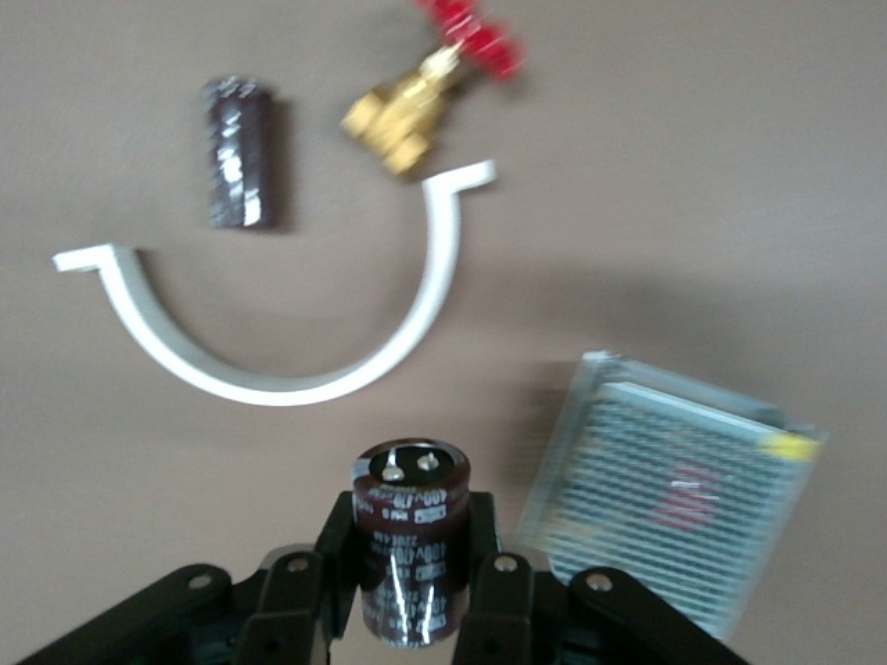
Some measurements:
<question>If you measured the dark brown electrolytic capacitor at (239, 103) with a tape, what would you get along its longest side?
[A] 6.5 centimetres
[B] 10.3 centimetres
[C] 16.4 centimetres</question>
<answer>[A]</answer>
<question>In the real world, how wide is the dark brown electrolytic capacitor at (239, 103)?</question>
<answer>2.6 centimetres</answer>
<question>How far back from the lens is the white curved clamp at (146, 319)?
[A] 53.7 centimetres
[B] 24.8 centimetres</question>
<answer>[B]</answer>
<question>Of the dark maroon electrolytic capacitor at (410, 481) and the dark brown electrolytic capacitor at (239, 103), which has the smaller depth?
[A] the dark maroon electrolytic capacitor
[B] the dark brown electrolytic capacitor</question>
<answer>[A]</answer>
